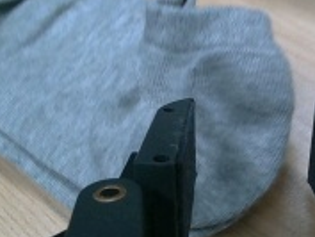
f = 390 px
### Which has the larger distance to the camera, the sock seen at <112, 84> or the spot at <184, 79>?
The sock seen at <112, 84>.

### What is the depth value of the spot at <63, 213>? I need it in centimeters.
That's 12.7 centimeters.

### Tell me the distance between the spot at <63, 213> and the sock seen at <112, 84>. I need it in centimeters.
Around 4.5 centimeters, point to point.

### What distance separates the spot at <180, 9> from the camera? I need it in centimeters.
It's roughly 10.4 centimeters from the lens.

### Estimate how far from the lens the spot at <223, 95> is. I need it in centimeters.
Around 9.8 centimeters.

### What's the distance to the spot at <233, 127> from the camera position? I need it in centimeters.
Roughly 9.7 centimeters.

